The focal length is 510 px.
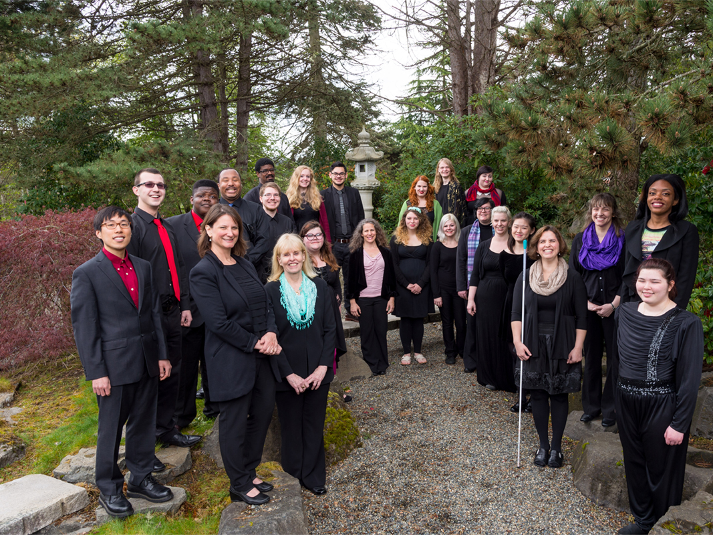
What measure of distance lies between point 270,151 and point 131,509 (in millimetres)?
17398

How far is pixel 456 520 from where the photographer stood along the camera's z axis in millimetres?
3276

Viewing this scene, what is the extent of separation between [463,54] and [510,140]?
8.31 meters

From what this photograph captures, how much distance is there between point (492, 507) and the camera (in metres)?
3.39

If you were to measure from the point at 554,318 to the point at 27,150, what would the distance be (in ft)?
33.3

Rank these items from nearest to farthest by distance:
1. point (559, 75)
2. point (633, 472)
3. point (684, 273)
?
1. point (633, 472)
2. point (684, 273)
3. point (559, 75)

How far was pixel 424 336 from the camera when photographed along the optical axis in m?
7.34

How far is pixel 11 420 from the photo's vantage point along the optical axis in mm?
4747

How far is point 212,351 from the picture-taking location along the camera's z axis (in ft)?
10.2

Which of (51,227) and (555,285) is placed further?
(51,227)

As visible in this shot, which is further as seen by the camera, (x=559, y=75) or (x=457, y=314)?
(x=457, y=314)

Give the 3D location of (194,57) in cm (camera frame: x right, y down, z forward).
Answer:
(-342, -446, 1093)

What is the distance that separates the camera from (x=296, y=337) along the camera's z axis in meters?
3.50

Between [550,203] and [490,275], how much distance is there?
294 centimetres

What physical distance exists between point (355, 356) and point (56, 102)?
22.4 feet

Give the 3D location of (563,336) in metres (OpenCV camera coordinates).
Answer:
(1.54, 0.51, 3.74)

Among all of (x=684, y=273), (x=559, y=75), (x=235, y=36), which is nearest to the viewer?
(x=684, y=273)

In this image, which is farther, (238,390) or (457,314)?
(457,314)

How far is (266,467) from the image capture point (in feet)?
11.5

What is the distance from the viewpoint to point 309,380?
3506mm

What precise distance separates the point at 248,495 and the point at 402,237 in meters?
3.59

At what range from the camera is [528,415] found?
4.72 m

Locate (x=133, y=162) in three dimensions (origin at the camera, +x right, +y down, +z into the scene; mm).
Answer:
(-3856, -1810, 8954)
